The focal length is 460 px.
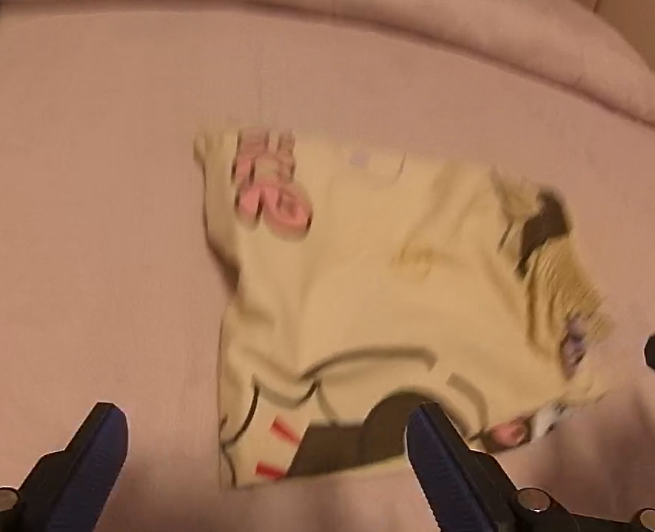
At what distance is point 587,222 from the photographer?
0.372m

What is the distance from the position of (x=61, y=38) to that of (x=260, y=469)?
1.479 feet

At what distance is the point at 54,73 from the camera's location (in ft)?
1.069

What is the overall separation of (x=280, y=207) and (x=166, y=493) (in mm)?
153

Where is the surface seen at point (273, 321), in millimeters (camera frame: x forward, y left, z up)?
(216, 26, -27)

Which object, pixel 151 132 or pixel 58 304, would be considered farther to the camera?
pixel 151 132

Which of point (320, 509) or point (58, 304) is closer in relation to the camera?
point (320, 509)

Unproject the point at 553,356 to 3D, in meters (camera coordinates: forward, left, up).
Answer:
(0.246, -0.137, -0.052)

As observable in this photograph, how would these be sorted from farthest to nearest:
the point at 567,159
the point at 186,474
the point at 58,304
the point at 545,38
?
the point at 545,38 > the point at 567,159 > the point at 58,304 > the point at 186,474

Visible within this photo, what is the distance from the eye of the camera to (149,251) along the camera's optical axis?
0.771 feet

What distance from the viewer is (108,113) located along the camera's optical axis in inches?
11.96

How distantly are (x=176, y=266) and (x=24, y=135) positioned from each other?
17.2 cm

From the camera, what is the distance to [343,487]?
0.178 meters

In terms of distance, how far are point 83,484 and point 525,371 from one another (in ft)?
0.775

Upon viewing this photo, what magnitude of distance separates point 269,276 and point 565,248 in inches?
7.27

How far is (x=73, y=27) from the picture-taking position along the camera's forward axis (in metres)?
0.388

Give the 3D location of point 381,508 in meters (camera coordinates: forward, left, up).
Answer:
(0.176, -0.026, -0.104)

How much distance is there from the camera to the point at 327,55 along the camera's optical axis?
445mm

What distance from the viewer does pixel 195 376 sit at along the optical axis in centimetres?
19.4

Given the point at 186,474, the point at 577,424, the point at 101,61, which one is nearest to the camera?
the point at 186,474

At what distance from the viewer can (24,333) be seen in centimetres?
18.3

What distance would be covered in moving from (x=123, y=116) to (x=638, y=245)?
1.579 feet
